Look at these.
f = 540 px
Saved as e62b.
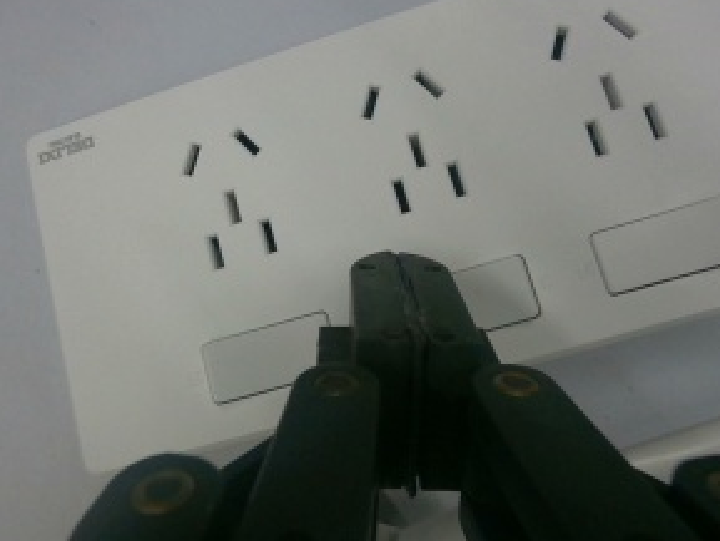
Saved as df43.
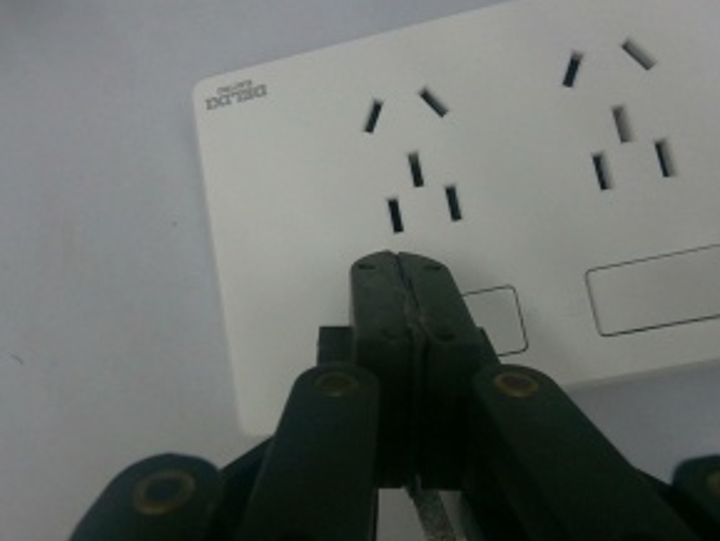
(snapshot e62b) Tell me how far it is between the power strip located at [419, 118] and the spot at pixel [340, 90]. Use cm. Around 2.0 cm
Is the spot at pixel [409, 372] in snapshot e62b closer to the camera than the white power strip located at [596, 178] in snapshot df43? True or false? True
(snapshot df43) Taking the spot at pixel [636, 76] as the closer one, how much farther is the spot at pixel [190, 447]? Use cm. Around 2.6 cm
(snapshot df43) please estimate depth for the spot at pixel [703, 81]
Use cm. Around 11.3 cm
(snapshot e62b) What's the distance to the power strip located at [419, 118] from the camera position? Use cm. Around 12.3 cm
